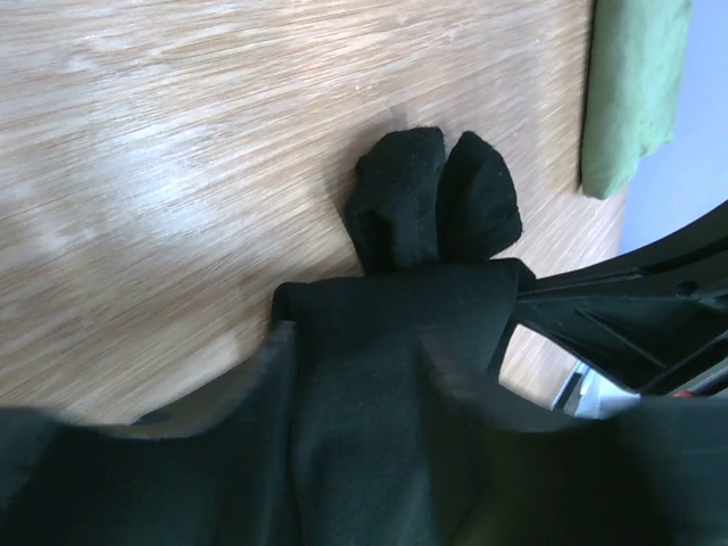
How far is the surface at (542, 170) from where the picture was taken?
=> roughly 33.4cm
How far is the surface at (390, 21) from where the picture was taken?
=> roughly 17.3cm
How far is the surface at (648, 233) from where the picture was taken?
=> roughly 65.2cm
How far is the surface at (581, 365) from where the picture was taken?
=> roughly 62.0cm
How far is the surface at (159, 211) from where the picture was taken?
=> roughly 12.2cm
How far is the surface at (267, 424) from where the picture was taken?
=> roughly 8.9cm
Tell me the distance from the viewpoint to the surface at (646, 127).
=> roughly 41.9cm
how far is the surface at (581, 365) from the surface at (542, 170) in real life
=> roughly 39.1cm
